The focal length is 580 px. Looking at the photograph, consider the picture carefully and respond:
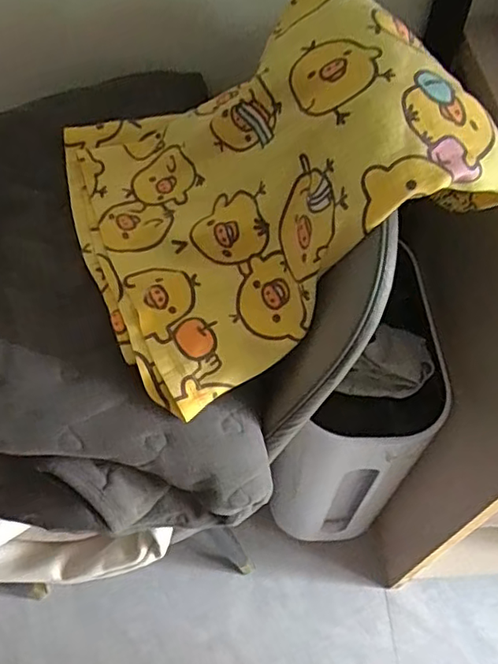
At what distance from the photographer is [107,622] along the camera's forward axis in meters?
0.965

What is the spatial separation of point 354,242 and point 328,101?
9.9 centimetres

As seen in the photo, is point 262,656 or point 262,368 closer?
point 262,368

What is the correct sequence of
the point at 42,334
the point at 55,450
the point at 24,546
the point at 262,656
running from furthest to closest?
the point at 262,656, the point at 24,546, the point at 42,334, the point at 55,450

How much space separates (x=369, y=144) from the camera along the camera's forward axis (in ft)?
1.173

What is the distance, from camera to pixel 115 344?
446 millimetres

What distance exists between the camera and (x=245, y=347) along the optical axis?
0.424 metres

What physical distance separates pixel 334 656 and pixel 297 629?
7.2 centimetres

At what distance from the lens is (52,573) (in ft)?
2.030

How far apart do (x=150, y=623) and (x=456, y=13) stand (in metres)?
0.971

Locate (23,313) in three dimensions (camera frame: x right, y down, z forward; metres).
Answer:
(-0.179, -0.015, 0.456)

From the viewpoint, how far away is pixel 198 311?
44.1cm

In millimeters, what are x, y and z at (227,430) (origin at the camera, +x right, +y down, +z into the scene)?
(-16, 73, 426)

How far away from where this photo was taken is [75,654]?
941mm

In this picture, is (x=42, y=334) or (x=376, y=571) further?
(x=376, y=571)

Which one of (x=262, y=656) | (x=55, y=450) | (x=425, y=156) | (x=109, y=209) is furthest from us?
(x=262, y=656)

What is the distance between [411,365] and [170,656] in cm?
66.3

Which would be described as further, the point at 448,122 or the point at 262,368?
the point at 262,368

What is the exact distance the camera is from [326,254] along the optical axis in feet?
1.238

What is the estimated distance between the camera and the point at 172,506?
0.462 metres

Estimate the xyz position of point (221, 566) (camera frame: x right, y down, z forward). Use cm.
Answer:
(-4.9, 42.0, 101.6)

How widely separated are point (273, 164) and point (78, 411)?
8.96 inches

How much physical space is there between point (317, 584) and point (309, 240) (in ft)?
2.616
